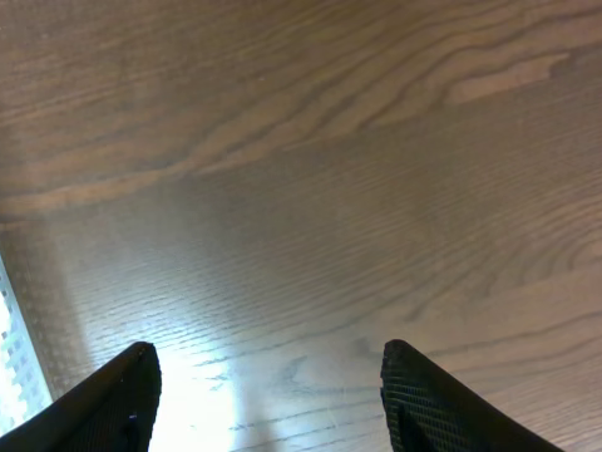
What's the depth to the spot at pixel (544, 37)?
I'd say 14.8 inches.

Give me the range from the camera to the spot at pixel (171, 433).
I'd say 13.9 inches.

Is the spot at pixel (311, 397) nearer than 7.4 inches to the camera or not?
no

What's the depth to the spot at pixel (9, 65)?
It's roughly 11.6 inches from the lens.

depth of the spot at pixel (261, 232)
Approximately 13.7 inches.

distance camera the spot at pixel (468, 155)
14.8 inches.

